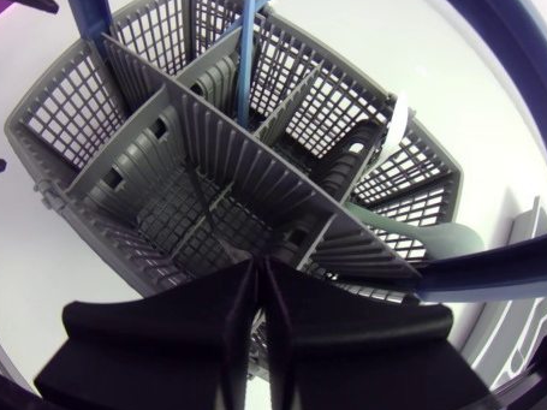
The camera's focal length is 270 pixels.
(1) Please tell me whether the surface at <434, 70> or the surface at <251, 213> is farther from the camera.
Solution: The surface at <434, 70>.
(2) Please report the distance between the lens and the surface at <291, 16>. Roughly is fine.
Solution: ~29 centimetres.
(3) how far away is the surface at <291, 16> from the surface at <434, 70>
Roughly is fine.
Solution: ~23 centimetres.
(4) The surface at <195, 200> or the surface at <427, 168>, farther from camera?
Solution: The surface at <195, 200>.
